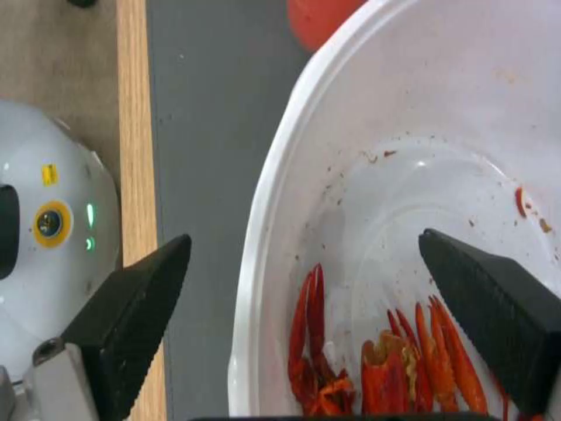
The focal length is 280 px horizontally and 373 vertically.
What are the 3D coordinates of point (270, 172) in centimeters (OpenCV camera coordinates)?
(-0.4, -0.9, 9.3)

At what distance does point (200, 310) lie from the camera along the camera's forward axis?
174mm

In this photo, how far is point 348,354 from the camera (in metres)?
0.176

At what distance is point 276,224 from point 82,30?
1.303 meters

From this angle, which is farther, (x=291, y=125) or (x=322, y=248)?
(x=322, y=248)

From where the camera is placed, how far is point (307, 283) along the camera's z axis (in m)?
0.172

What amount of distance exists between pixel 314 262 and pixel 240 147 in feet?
0.246

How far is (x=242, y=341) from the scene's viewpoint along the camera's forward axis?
0.279ft

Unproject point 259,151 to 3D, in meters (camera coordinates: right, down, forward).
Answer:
(-0.015, -0.029, 0.190)

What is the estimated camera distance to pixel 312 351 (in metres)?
0.169

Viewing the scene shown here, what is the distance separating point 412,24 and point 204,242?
14.2 cm

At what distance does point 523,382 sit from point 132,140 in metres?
0.212

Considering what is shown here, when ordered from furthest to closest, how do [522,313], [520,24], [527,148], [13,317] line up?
[13,317]
[527,148]
[520,24]
[522,313]

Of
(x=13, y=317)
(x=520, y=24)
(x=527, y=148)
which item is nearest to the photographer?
(x=520, y=24)

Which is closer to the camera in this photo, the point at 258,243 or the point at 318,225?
the point at 258,243

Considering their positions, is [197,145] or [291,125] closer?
[291,125]

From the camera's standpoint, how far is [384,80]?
5.62 inches

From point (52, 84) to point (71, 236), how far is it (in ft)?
1.931

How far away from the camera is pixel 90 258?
742mm

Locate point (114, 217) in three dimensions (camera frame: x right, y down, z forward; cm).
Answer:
(-50.0, 1.8, 84.5)

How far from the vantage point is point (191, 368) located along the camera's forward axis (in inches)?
6.65

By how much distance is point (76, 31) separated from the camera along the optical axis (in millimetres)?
1046

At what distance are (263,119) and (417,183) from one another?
0.110m
